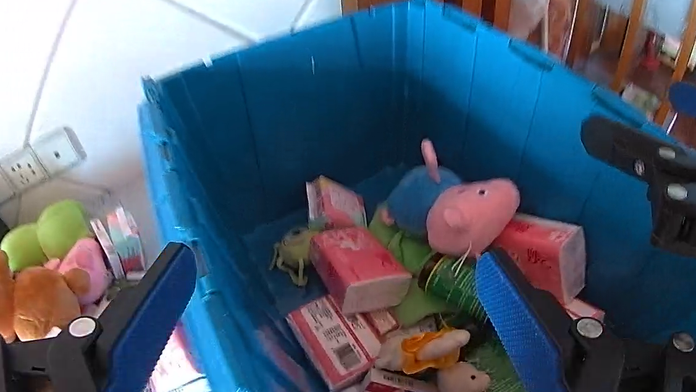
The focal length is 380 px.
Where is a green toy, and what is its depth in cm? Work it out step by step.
Pixel: (291, 254)
Opposite edges: (288, 273), (300, 227)
Size in pixels = sqrt((300 - 288)^2 + (273 - 227)^2) = 48 px
True size ≈ 6.6 cm
Depth = focal length * true size / size in pixels = 380 * 6.6 / 48 = 52.2 cm
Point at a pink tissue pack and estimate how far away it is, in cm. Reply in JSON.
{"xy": [545, 248], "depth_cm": 34.4}
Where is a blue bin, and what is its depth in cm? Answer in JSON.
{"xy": [342, 98], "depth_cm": 53.5}
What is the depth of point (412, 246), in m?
0.482
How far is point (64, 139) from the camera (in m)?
0.582
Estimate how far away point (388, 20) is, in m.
0.512
